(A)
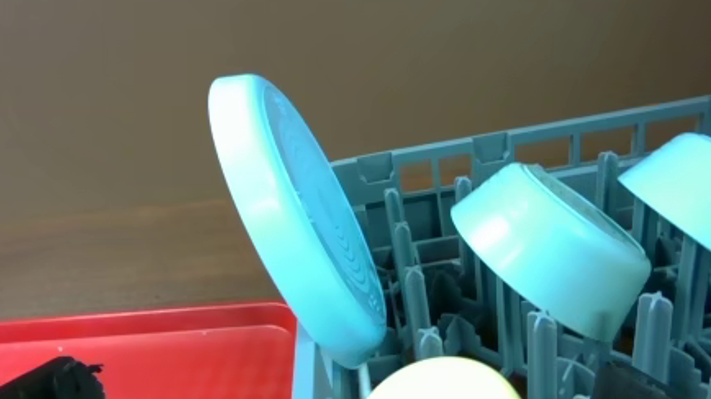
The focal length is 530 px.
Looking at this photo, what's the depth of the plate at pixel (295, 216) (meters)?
Around 0.192 m.

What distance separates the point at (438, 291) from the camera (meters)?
Around 0.381 m.

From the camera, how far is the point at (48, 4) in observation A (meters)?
Around 0.574 m.

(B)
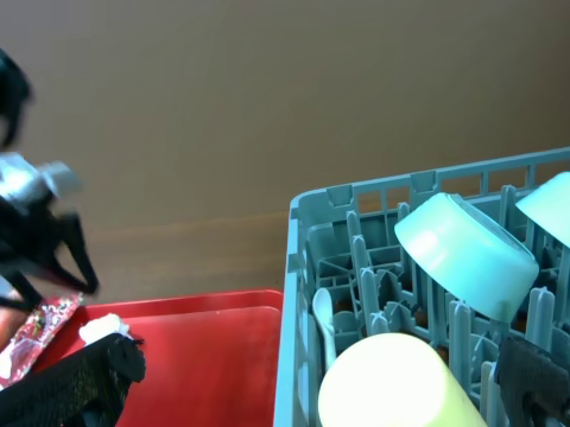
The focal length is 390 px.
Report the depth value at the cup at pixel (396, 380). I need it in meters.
Around 0.150 m.

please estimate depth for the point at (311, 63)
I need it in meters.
Around 0.546 m.

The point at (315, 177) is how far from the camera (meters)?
Around 0.619 m.

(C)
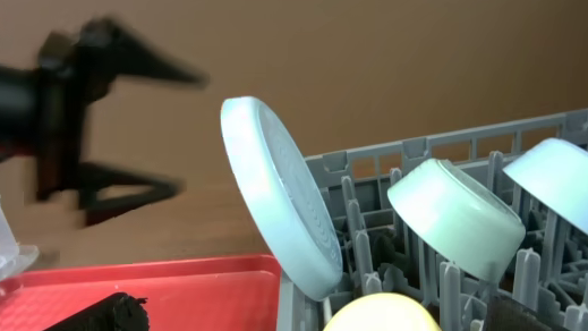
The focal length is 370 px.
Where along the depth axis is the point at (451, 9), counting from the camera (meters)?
Around 0.512 m.

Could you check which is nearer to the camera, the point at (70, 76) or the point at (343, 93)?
The point at (70, 76).

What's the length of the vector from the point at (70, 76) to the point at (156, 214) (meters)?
Around 0.415 m.

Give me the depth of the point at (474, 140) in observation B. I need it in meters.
Around 0.548 m.

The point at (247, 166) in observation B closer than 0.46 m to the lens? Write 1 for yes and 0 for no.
0

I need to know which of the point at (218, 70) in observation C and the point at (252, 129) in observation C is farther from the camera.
The point at (218, 70) in observation C.

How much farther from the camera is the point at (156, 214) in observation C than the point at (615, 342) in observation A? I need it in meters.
0.300 m.

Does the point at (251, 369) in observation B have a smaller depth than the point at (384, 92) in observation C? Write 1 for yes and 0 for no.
1

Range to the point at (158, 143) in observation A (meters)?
Around 0.640 m.

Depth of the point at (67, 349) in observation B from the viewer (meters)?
Around 0.426 m.

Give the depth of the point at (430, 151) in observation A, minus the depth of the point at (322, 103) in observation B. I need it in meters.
-0.147 m.

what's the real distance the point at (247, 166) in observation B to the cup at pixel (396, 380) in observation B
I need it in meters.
Around 0.515 m.

